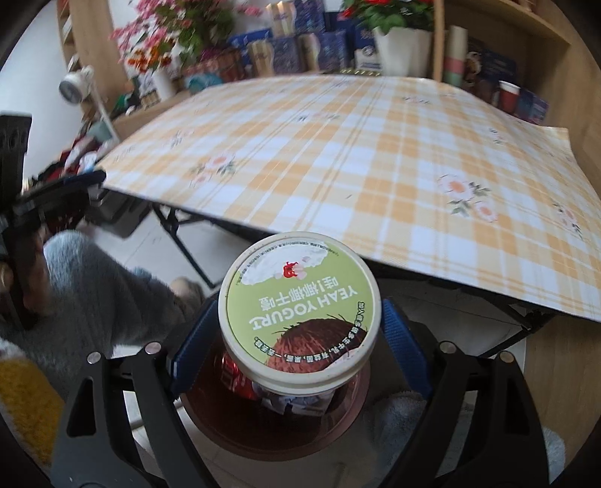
Of the two, the spot at <380, 238> and the spot at <192, 238>, which one is farther back? Use a full sentence. Depth comparison of the spot at <380, 238> and the spot at <192, 238>: the farther is the spot at <192, 238>.
what's the real distance the spot at <192, 238> to the spot at <380, 238>
Use a full sentence. Measured in 3D, the distance from the spot at <192, 238> to the spot at <380, 238> is 87.5 cm.
Work out how far the spot at <434, 200> is from the camera's viewpoint. Use a full sentence. The distance from the camera to the spot at <434, 200> is 17.8 cm.
Can you tell me which is farther away, the spot at <424, 297> or the spot at <344, 362>? Use a full sentence. Comparing the spot at <424, 297> with the spot at <344, 362>, the object at greater depth is the spot at <424, 297>.
Could you estimate how far the spot at <267, 210> is from the camera? Use a full sentence. In camera coordinates, the spot at <267, 210> has a depth of 19.1 cm.
Could you estimate how far the spot at <392, 56> is from the camera? Use a full sentence. Measured from the camera, the spot at <392, 56> is 44.0 cm away.
Compute the norm of the vector from the spot at <267, 210> to the spot at <424, 297>. Use a full sentence. The vector from the spot at <267, 210> to the spot at <424, 297> has a length of 61.8 cm.
